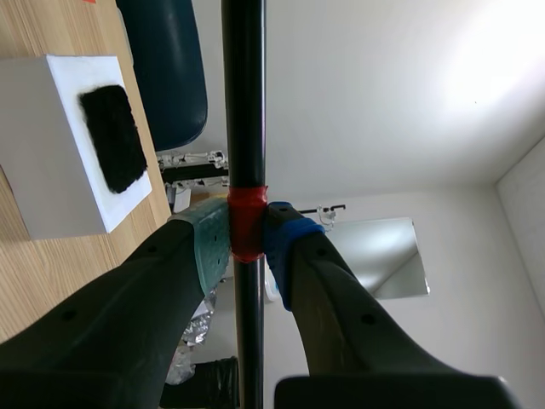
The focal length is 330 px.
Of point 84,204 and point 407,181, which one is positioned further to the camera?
point 407,181

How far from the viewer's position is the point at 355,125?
2.068m

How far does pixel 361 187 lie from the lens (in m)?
2.732

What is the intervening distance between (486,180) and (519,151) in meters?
0.390

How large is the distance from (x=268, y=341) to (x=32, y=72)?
7.809 ft

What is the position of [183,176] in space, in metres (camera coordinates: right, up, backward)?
(-0.554, 0.152, -1.957)

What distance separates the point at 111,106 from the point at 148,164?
0.869ft

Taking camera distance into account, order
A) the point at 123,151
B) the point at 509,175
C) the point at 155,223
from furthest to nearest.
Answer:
the point at 509,175, the point at 155,223, the point at 123,151

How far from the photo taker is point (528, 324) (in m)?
2.470

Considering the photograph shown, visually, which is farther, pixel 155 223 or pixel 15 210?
pixel 155 223

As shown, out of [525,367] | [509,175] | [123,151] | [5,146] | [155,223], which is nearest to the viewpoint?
[5,146]

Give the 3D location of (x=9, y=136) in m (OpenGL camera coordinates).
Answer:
(-0.223, 0.055, -0.273)

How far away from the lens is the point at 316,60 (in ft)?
5.368

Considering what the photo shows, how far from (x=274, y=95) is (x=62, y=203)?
63.88 inches

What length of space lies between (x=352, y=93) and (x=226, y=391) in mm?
1956

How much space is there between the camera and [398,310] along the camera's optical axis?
2.526 metres

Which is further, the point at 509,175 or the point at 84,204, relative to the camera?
the point at 509,175

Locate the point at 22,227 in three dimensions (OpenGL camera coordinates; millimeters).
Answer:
(-236, -22, -303)

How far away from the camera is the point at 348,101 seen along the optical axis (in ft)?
6.195

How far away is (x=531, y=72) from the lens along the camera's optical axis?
181.1 centimetres

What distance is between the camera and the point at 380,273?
2576mm

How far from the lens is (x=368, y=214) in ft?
9.251

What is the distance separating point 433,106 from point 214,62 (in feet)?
4.264
